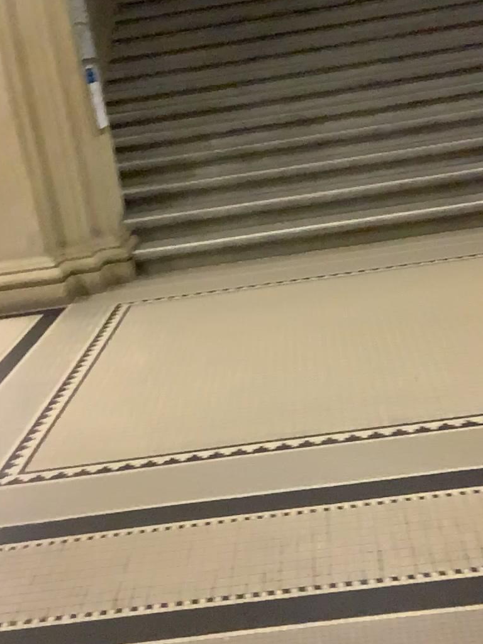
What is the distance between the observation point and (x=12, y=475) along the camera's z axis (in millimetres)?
3579

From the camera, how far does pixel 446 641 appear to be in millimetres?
2257

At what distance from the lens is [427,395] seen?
371 cm

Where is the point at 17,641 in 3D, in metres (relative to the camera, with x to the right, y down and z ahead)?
(-0.55, 0.79, 2.52)

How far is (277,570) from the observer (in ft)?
8.81

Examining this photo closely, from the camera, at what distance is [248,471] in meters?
3.33

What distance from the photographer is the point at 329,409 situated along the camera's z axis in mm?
3724

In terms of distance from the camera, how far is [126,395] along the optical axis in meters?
4.20

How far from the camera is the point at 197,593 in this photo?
263 centimetres

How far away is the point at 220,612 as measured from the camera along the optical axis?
2520 millimetres
